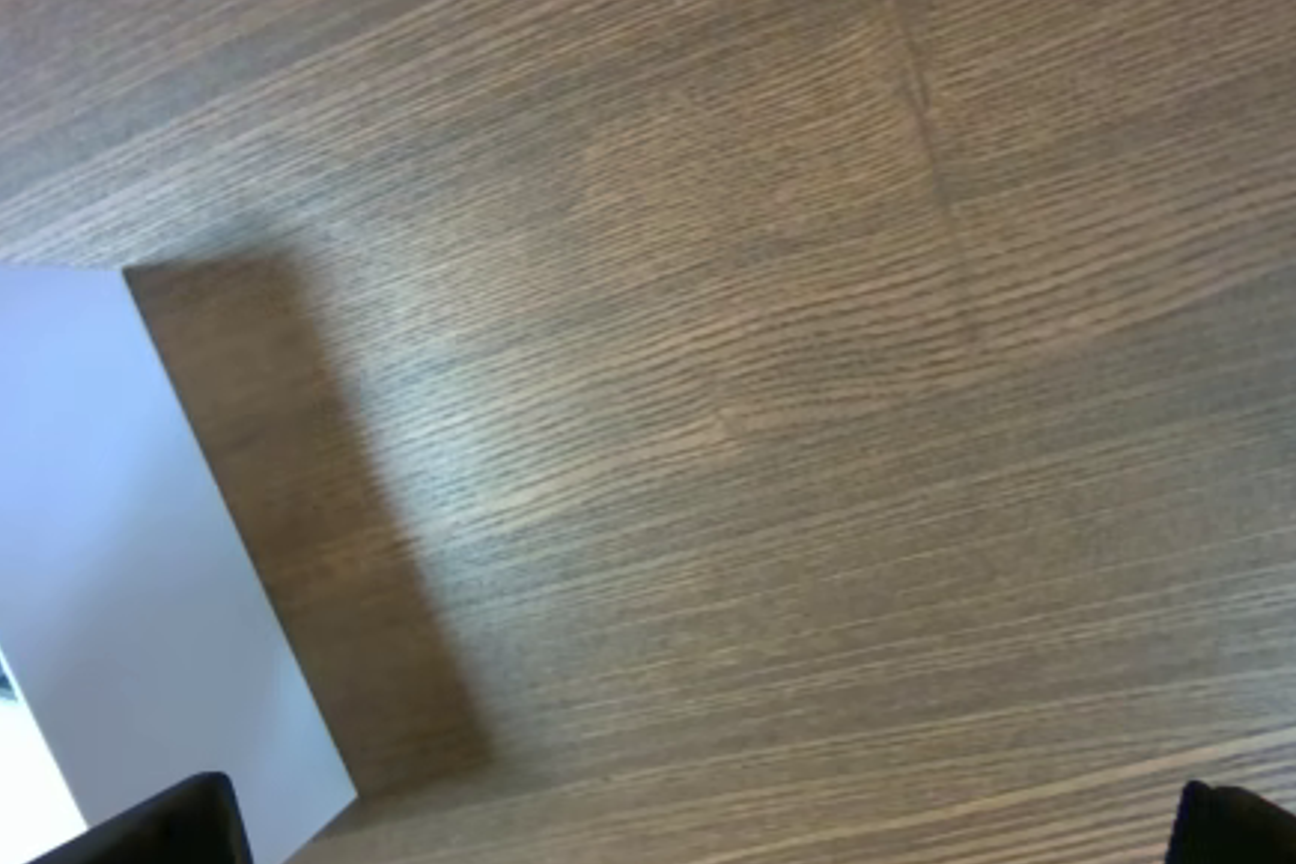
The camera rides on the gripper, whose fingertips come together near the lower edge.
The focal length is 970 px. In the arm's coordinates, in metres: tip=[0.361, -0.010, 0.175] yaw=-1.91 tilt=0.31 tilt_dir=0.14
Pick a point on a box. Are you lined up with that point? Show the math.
Box: pixel (16, 388)
Going straight down, the gripper lands at: (831, 495)
Error right in the image: about -0.213 m
Error up in the image: about 0.031 m
Image right, in the arm's axes = (cos(yaw), sin(yaw)) = (cos(-1.91), sin(-1.91)) = (-0.333, -0.943)
Image up, in the arm's axes = (-sin(yaw), cos(yaw)) = (0.943, -0.333)
Move = error right * image right + error up * image up = -0.213 * (-0.333, -0.943) + 0.031 * (0.943, -0.333) = (0.100, 0.191) m
New position = tip + move = (0.361, -0.010) + (0.100, 0.191) = (0.461, 0.181) m
Distance to move = sqrt(0.100^2 + 0.191^2) = 0.216 m
Lined up (within 0.02 m)? 0.216 >= 0.02, so no
